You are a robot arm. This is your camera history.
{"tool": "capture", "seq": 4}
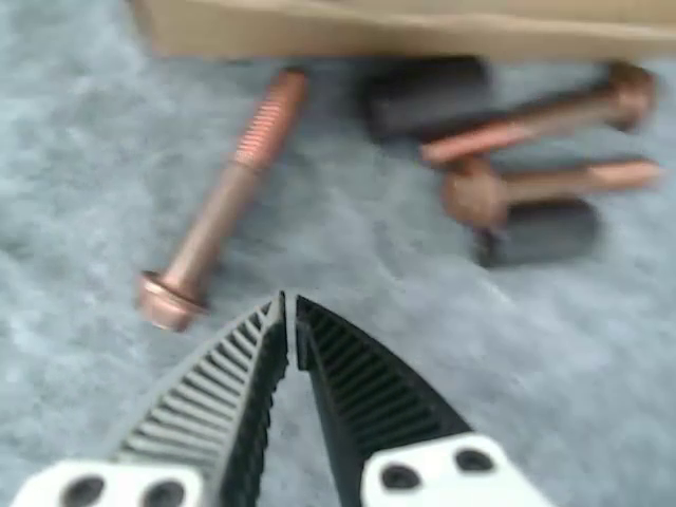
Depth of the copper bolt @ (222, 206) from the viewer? 11.9 cm.
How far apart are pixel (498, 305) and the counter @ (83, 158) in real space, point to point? 11.6 cm.
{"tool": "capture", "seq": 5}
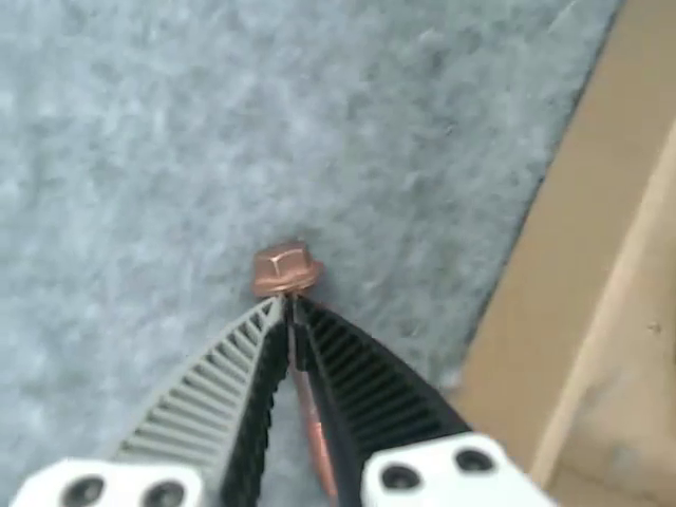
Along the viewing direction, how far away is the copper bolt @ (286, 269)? 11.3 cm.
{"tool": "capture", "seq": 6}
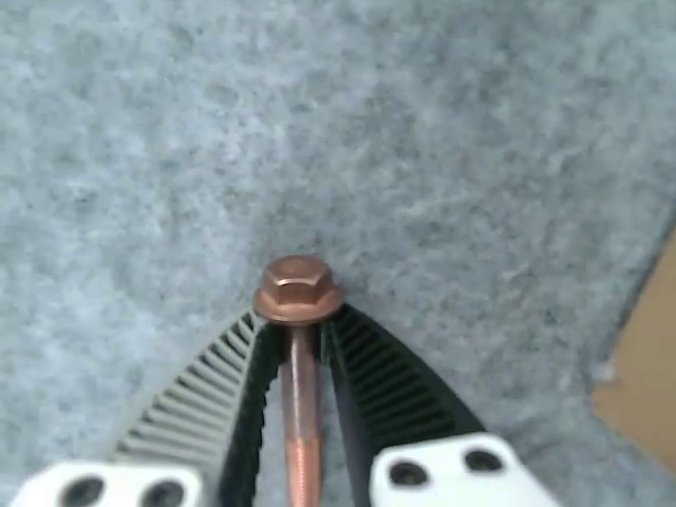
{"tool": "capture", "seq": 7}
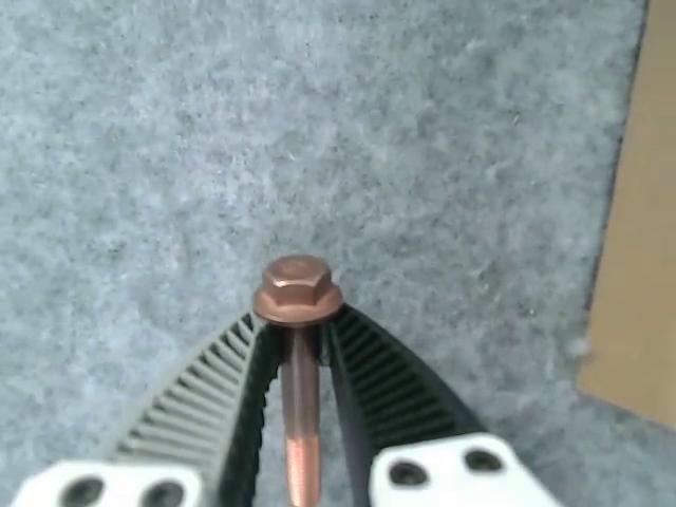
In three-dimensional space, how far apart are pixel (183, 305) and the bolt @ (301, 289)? 4.6 cm.
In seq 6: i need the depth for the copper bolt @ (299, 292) 10.6 cm.
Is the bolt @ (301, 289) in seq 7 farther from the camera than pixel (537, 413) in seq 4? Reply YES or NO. NO.
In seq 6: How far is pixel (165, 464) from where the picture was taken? 7.6 cm.
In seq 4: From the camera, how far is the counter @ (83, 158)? 11.8 cm.
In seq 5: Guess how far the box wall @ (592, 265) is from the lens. 11.0 cm.
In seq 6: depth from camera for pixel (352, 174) 11.1 cm.
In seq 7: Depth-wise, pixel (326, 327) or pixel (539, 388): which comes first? Pixel (326, 327).
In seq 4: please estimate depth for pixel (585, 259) 13.7 cm.
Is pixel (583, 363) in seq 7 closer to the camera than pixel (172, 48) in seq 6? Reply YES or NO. NO.
